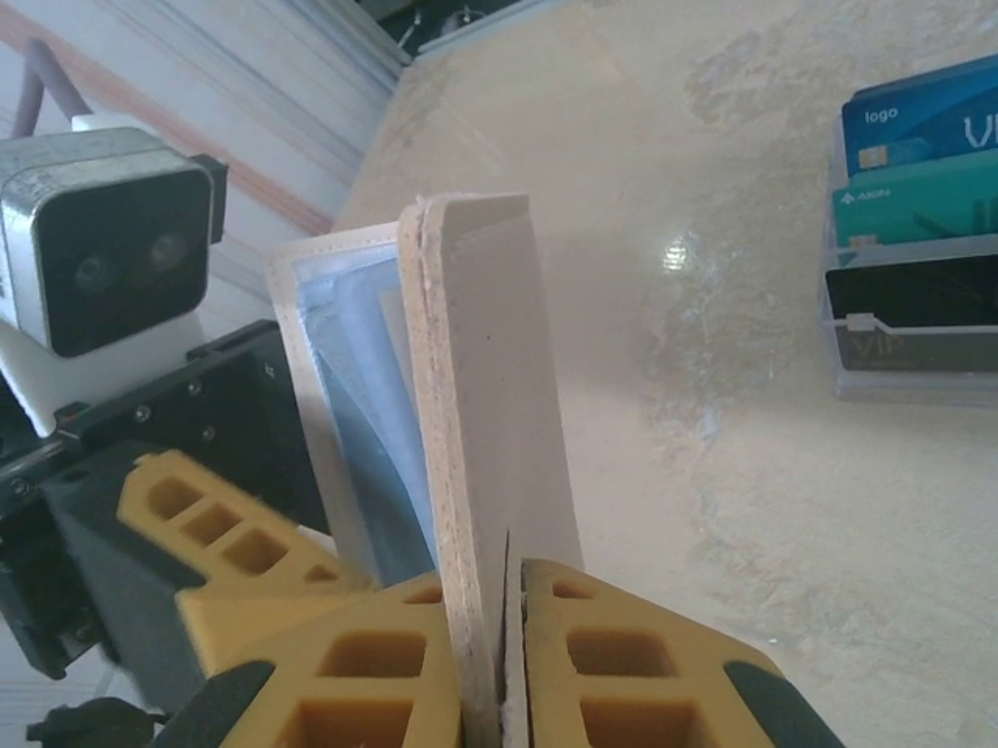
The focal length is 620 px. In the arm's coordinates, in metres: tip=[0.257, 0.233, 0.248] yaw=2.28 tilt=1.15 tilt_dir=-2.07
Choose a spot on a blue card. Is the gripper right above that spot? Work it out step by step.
Blue card: pixel (920, 125)
Going straight down, the gripper lands at: (865, 689)
Offset right in the image ≈ 0.095 m
Offset up in the image ≈ 0.204 m
Image right, in the arm's axes = (cos(yaw), sin(yaw)) = (cos(2.28), sin(2.28)) = (-0.651, 0.759)
Image up, in the arm's axes = (-sin(yaw), cos(yaw)) = (-0.759, -0.651)
Move = offset right × image right + offset up × image up = 0.095 × (-0.651, 0.759) + 0.204 × (-0.759, -0.651) = (-0.217, -0.061) m
New position = tip + move = (0.257, 0.233) + (-0.217, -0.061) = (0.040, 0.172) m
Length of the move = √((-0.217)² + (-0.061)²) = 0.225 m
Lined up (within 0.02 m)? 0.225 ≥ 0.02, so no
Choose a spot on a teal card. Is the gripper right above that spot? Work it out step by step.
Teal card: pixel (920, 203)
Going straight down, the gripper lands at: (865, 689)
Offset right in the image ≈ 0.085 m
Offset up in the image ≈ 0.174 m
Image right, in the arm's axes = (cos(yaw), sin(yaw)) = (cos(2.28), sin(2.28)) = (-0.651, 0.759)
Image up, in the arm's axes = (-sin(yaw), cos(yaw)) = (-0.759, -0.651)
Move = offset right × image right + offset up × image up = 0.085 × (-0.651, 0.759) + 0.174 × (-0.759, -0.651) = (-0.187, -0.049) m
New position = tip + move = (0.257, 0.233) + (-0.187, -0.049) = (0.070, 0.184) m
Length of the move = √((-0.187)² + (-0.049)²) = 0.193 m
Lined up (within 0.02 m)? 0.193 ≥ 0.02, so no
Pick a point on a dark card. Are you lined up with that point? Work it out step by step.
Dark card: pixel (920, 304)
Going straight down, the gripper lands at: (865, 689)
Offset right in the image ≈ 0.070 m
Offset up in the image ≈ 0.137 m
Image right, in the arm's axes = (cos(yaw), sin(yaw)) = (cos(2.28), sin(2.28)) = (-0.651, 0.759)
Image up, in the arm's axes = (-sin(yaw), cos(yaw)) = (-0.759, -0.651)
Move = offset right × image right + offset up × image up = 0.070 × (-0.651, 0.759) + 0.137 × (-0.759, -0.651) = (-0.150, -0.036) m
New position = tip + move = (0.257, 0.233) + (-0.150, -0.036) = (0.107, 0.197) m
Length of the move = √((-0.150)² + (-0.036)²) = 0.154 m
Lined up (within 0.02 m)? 0.154 ≥ 0.02, so no
